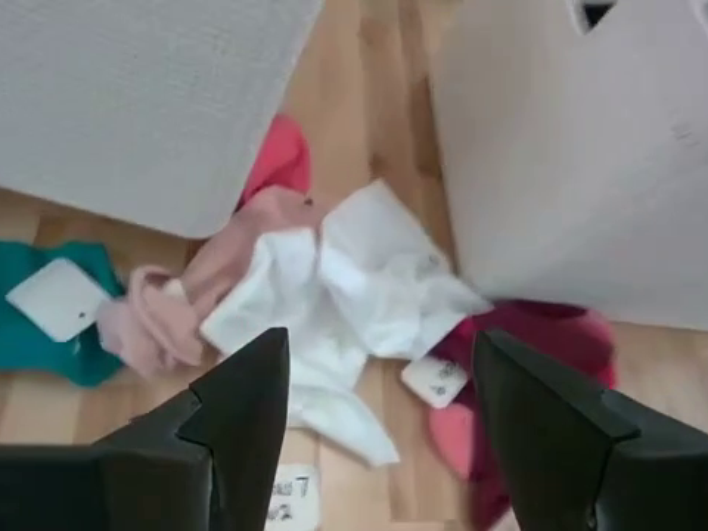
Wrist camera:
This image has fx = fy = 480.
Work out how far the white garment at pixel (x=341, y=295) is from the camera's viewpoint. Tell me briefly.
Close to 28.6 centimeters.

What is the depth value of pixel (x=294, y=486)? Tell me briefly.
Close to 26.5 centimeters.

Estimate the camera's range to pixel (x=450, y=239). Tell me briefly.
38.9 centimeters or so.

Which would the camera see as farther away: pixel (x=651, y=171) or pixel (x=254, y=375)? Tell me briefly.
Pixel (x=651, y=171) is further.

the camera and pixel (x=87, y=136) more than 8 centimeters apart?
Yep.

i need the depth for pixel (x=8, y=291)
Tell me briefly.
Its depth is about 24.4 centimeters.

